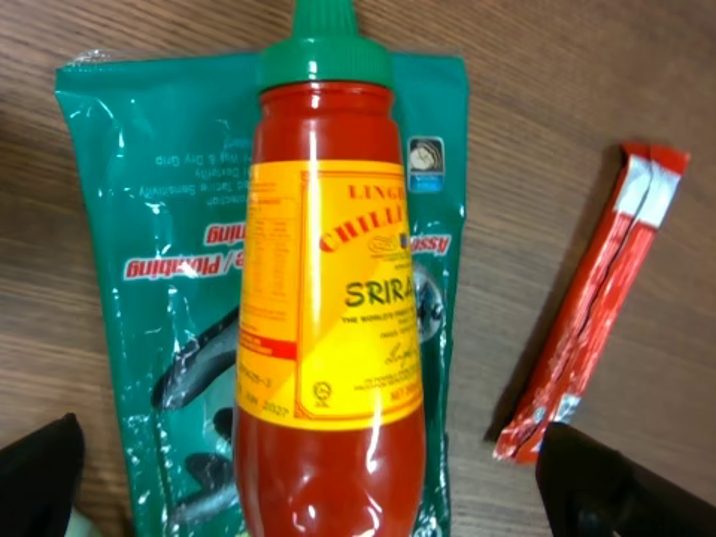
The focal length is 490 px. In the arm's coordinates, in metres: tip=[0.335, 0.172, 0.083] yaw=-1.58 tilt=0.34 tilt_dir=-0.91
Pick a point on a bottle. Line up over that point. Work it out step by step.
Bottle: pixel (330, 415)
Spot straight below the gripper: (272, 367)
Offset right in the picture ≈ 0.014 m
Offset up in the picture ≈ -0.012 m
Picture right, in the arm's axes = (cos(yaw), sin(yaw)) = (cos(-1.58), sin(-1.58)) = (-0.009, -1.000)
Picture up, in the arm's axes = (-sin(yaw), cos(yaw)) = (1.000, -0.009)
Move = offset right × picture right + offset up × picture up = 0.014 × (-0.009, -1.000) + (-0.012) × (1.000, -0.009) = (-0.012, -0.014) m
New position = tip + move = (0.335, 0.172) + (-0.012, -0.014) = (0.323, 0.158) m
Length of the move = √((-0.012)² + (-0.014)²) = 0.018 m
Lined up to begin with (within 0.02 m)? 0.018 < 0.02, so yes
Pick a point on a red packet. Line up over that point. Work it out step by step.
Red packet: pixel (654, 169)
Spot straight below the gripper: (272, 367)
Offset right in the picture ≈ 0.175 m
Offset up in the picture ≈ 0.052 m
Picture right, in the arm's axes = (cos(yaw), sin(yaw)) = (cos(-1.58), sin(-1.58)) = (-0.009, -1.000)
Picture up, in the arm's axes = (-sin(yaw), cos(yaw)) = (1.000, -0.009)
Move = offset right × picture right + offset up × picture up = 0.175 × (-0.009, -1.000) + 0.052 × (1.000, -0.009) = (0.050, -0.175) m
New position = tip + move = (0.335, 0.172) + (0.050, -0.175) = (0.385, -0.003) m
Length of the move = √(0.050² + (-0.175)²) = 0.182 m
Lined up to begin with (within 0.02 m)? 0.182 ≥ 0.02, so no
